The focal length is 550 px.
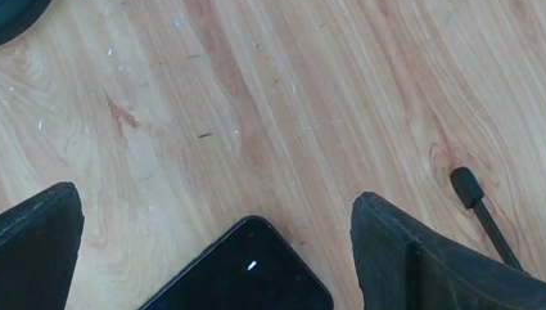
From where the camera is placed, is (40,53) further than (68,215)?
Yes

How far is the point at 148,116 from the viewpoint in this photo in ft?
0.981

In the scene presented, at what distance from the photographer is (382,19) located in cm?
32.1

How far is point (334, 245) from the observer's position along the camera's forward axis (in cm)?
31.2

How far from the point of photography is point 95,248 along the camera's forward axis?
0.959 ft

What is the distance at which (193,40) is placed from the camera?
0.304 metres

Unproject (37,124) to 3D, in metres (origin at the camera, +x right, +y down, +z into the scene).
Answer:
(-0.128, -0.017, 0.290)

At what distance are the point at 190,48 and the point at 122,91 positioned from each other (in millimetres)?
45

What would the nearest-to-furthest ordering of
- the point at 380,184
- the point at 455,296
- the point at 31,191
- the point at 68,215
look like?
1. the point at 455,296
2. the point at 68,215
3. the point at 31,191
4. the point at 380,184

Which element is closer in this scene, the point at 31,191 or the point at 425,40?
the point at 31,191

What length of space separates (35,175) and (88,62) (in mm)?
68

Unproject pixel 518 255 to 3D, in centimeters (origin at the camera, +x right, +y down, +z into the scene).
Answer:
(14.0, 5.7, 32.7)

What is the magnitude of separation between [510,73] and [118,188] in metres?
0.235

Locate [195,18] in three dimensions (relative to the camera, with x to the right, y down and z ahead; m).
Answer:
(-0.044, -0.077, 0.305)

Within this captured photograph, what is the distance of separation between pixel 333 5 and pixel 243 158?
0.335 ft

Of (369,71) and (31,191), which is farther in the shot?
(369,71)

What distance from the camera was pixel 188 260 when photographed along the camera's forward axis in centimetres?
29.9

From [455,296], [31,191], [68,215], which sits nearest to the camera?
[455,296]

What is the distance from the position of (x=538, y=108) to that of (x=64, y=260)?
29.2 cm

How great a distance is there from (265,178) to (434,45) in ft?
0.413

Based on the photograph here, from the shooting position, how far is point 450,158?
32.4cm

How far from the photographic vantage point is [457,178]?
0.314m

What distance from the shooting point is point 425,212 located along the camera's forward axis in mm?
320
